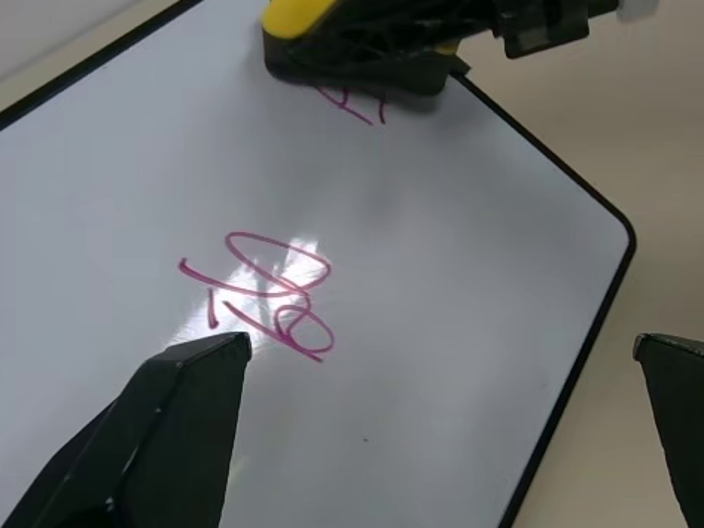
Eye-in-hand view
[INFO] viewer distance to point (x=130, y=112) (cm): 20
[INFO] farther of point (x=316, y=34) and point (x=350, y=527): point (x=316, y=34)
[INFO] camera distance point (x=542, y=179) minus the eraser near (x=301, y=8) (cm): 4
